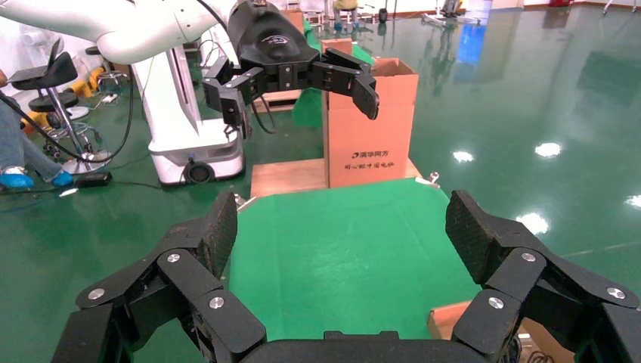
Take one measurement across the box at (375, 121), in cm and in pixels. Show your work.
Physical size ≈ 37.9 cm
Edges: (326, 124), (412, 120)
Apparent size = √((412 - 326)² + (124 - 120)²) = 86 px
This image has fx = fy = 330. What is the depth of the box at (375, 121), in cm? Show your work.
Depth = focal length · physical size / apparent size = 330 · 37.9 / 86 = 145.4 cm
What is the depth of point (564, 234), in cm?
156.7
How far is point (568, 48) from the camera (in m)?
3.92
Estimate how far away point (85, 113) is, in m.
3.11
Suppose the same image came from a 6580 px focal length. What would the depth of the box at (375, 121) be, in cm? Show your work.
Depth = focal length · physical size / apparent size = 6580 · 37.9 / 86 = 2899.8 cm
